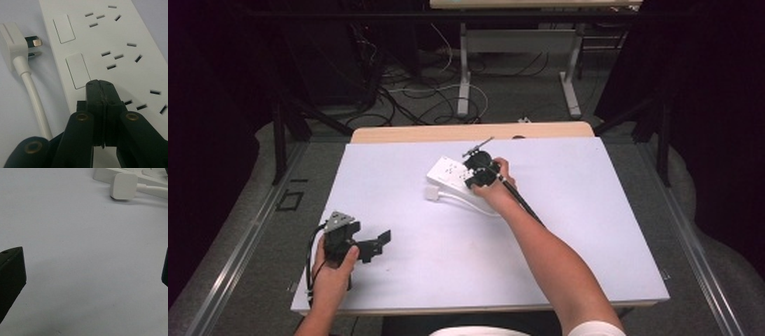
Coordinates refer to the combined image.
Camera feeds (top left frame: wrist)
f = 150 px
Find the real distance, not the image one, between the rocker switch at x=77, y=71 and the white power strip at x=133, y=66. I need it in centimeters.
4.5
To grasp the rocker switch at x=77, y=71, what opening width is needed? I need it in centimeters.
1.4
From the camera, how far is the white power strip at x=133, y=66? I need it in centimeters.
12.2
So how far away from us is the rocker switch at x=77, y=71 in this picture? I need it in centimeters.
12.5
